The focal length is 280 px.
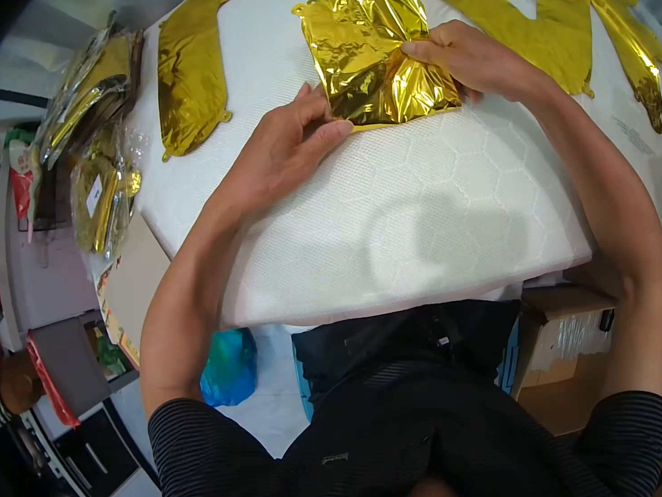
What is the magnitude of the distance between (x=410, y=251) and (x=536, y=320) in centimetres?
50.2

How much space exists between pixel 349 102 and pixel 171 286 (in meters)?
0.239

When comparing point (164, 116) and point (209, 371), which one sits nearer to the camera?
point (164, 116)

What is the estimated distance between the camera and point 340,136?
0.246 metres

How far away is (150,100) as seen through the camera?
328 millimetres

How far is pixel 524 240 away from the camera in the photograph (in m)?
0.240

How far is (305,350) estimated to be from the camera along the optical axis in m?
0.526

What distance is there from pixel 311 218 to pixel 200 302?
140mm

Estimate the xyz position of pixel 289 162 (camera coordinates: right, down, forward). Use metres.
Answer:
(-0.036, -0.072, 0.224)

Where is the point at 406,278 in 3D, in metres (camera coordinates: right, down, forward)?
(0.075, 0.030, 0.269)

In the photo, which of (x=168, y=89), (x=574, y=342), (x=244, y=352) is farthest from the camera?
(x=244, y=352)

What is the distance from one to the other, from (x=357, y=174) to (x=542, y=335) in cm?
81.1

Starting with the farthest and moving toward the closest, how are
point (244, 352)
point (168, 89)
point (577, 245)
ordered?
point (244, 352)
point (168, 89)
point (577, 245)

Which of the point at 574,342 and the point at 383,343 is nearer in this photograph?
the point at 383,343

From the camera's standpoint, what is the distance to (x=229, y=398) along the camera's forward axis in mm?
788

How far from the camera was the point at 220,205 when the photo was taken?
0.225 m

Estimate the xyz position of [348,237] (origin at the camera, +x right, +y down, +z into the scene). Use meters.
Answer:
(0.017, -0.011, 0.280)

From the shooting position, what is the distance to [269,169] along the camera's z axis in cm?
21.9

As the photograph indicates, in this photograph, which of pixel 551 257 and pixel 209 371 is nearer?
pixel 551 257

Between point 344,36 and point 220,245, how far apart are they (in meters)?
0.234

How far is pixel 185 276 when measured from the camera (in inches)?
8.90

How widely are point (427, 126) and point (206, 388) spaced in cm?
89.4

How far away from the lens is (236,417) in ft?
3.511
